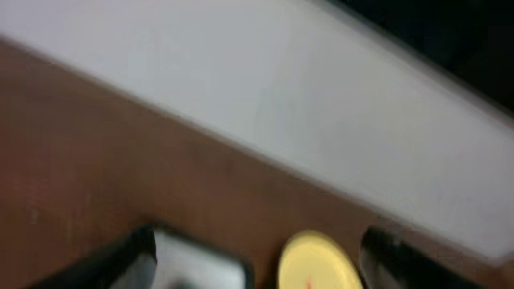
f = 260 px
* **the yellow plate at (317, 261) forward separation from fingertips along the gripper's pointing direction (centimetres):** 27.2
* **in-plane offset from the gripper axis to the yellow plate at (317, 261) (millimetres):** 110 right, 338 down
